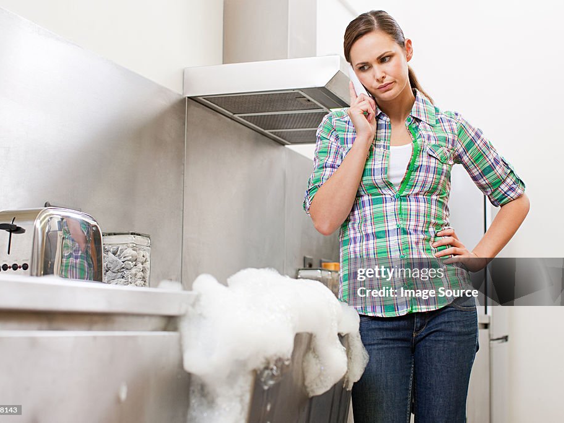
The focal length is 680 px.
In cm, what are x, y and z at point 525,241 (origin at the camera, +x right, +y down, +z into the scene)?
(122, 15, 341)

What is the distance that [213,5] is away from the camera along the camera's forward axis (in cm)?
240

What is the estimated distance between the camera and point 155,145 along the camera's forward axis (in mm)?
2014

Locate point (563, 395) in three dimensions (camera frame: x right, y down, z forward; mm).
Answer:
(1356, 887, 3273)

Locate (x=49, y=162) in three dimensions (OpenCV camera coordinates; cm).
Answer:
(-54, -11, 157)

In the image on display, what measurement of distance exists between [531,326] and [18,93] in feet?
8.99

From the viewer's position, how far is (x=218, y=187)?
2.37 m

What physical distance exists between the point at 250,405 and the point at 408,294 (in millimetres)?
407

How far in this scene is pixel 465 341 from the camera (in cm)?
116

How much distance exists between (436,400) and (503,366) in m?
2.29

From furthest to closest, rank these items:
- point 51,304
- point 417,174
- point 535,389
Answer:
point 535,389 > point 417,174 > point 51,304

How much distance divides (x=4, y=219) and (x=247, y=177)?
4.49ft

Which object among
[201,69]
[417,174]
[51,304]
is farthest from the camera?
[201,69]

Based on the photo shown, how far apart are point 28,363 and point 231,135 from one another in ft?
6.27

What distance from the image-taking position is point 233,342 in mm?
785

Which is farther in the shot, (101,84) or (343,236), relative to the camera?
(101,84)

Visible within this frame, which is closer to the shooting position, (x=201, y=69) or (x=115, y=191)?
(x=115, y=191)

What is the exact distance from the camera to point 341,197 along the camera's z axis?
3.87 ft

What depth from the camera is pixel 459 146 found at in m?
1.28

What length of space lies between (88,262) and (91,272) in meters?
0.02

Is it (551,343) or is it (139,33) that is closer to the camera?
(139,33)

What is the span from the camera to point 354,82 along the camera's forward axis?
270 cm

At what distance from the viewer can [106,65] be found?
5.86ft
